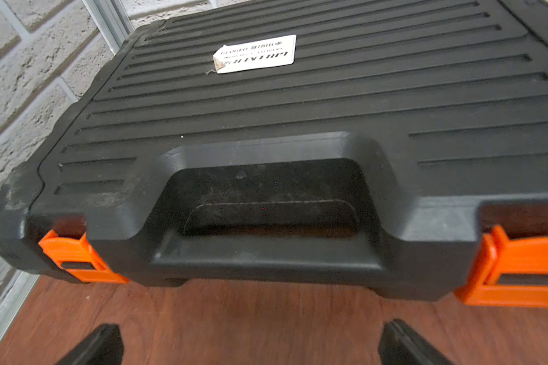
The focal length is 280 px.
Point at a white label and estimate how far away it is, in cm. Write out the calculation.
Pixel: (263, 54)
Edges: (214, 61), (294, 49)
Size in pixels = sqrt((294 - 214)^2 + (61 - 49)^2) = 81 px
Actual size: about 6.3 cm
Depth = focal length * actual size / size in pixels = 280 * 6.3 / 81 = 21.8 cm
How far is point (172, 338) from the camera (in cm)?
16.9
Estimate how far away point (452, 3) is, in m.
0.193
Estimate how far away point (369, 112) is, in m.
0.145
